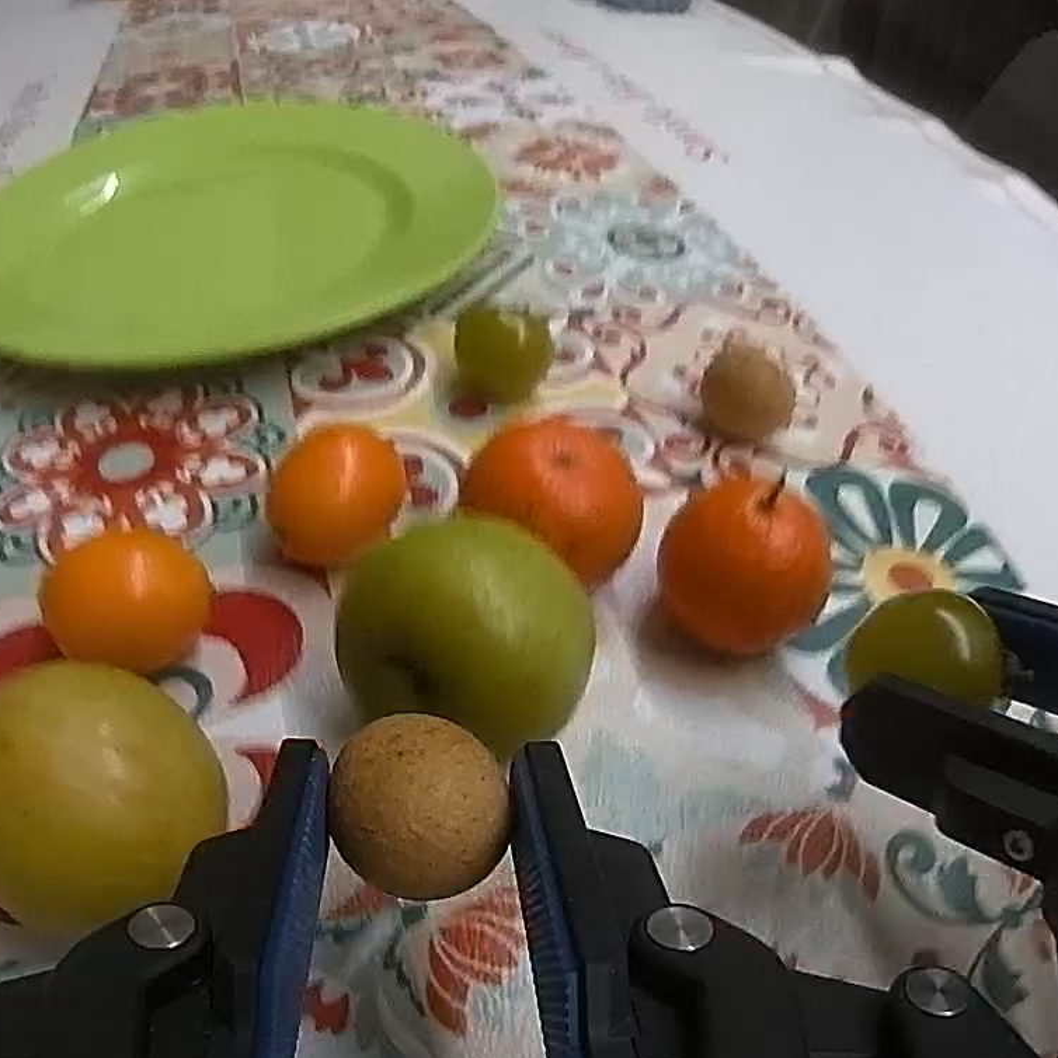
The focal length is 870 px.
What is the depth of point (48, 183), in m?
0.333
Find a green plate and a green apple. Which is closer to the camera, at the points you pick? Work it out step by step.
Green plate: pixel (190, 237), depth ≈ 31.6 cm
Green apple: pixel (463, 616), depth ≈ 14.6 cm
Comparison: 14.6 < 31.6
Closer to the camera: green apple
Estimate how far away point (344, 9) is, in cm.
61.9
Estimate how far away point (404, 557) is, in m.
0.152
